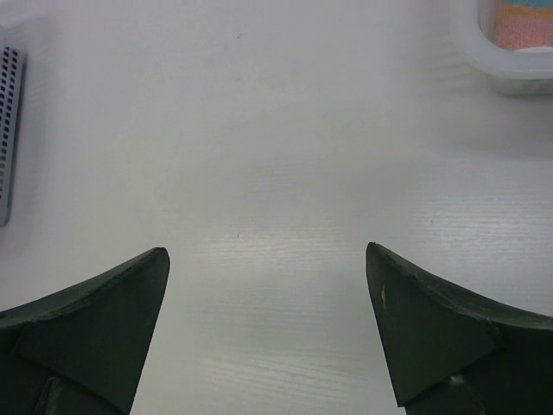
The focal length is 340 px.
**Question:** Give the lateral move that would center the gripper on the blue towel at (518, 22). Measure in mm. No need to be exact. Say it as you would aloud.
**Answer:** right one hundred sixty-five millimetres

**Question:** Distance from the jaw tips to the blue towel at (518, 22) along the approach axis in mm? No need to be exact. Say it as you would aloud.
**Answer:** one hundred fifty-seven millimetres

